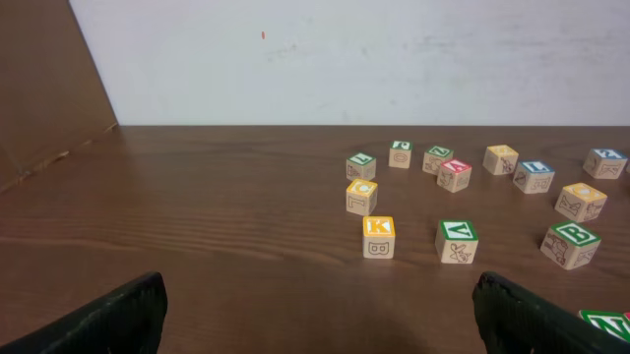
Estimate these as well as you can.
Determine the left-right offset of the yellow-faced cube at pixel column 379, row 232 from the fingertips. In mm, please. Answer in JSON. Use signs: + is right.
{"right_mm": 61}

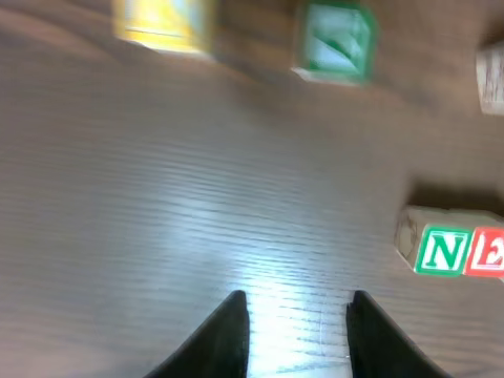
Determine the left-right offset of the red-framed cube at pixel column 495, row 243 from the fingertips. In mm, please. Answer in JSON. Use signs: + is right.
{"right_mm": 116}

